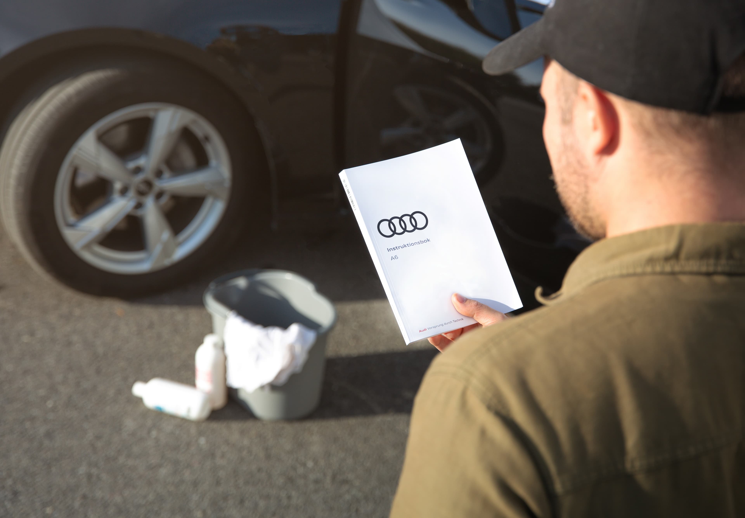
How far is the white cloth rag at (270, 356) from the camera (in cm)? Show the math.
Edges: (223, 336), (316, 336)
Actual size ≈ 31.7 cm
Size in the image = 316 − 223 = 93 px
Focal length ≈ 670 px
Depth = focal length × actual size / size in the image = 670 × 31.7 / 93 = 228.4 cm
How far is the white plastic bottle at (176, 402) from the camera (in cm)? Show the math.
Edges: (132, 387), (211, 409)
Actual size ≈ 29.3 cm
Size in the image = √((211 − 132)² + (409 − 387)²) = 82 px
Depth = focal length × actual size / size in the image = 670 × 29.3 / 82 = 239.4 cm
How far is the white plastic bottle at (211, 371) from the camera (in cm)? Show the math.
Edges: (208, 334), (212, 409)
Actual size ≈ 27.3 cm
Size in the image = √((212 − 208)² + (409 − 334)²) = 75 px
Depth = focal length × actual size / size in the image = 670 × 27.3 / 75 = 243.9 cm
